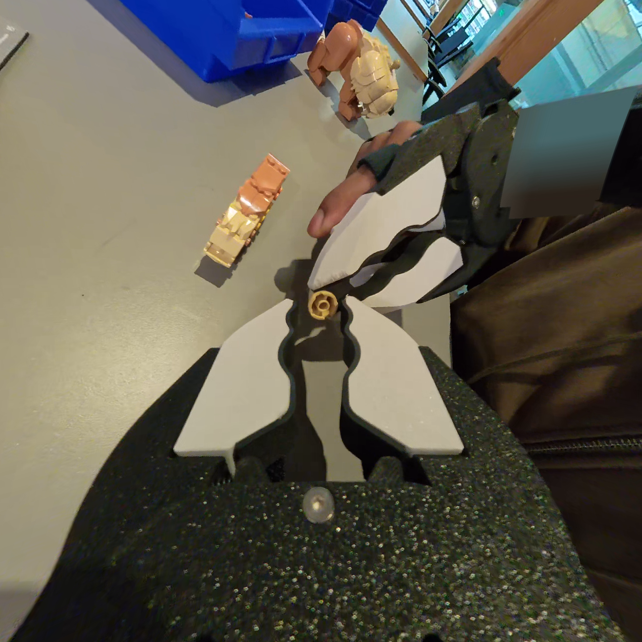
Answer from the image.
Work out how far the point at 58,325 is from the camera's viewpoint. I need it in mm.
114 mm
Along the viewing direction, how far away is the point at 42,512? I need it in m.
0.092 m
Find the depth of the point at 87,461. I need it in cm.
10.3 cm
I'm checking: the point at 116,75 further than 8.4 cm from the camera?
yep
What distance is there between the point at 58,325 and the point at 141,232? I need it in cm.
6.4 cm
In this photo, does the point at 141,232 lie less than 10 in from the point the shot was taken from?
yep
